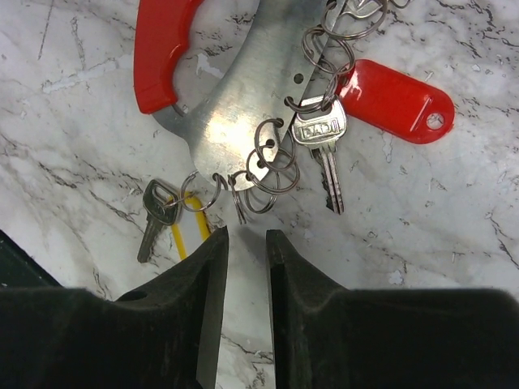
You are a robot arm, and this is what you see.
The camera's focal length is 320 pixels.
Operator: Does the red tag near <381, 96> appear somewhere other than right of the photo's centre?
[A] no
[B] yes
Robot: A
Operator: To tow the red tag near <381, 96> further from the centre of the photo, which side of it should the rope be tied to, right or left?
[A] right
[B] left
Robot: A
